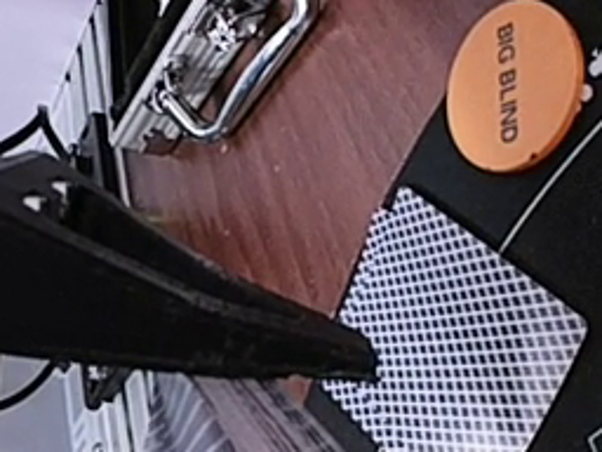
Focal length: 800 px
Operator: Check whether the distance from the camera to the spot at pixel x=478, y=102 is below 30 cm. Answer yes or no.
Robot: Yes
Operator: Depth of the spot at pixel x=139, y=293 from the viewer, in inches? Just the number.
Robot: 4
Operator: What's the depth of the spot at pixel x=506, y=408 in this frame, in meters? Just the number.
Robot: 0.20
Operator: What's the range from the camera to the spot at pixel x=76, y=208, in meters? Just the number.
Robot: 0.15
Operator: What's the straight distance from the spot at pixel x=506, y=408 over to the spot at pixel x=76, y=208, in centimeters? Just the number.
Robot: 12
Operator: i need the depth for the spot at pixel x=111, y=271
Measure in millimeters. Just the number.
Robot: 110
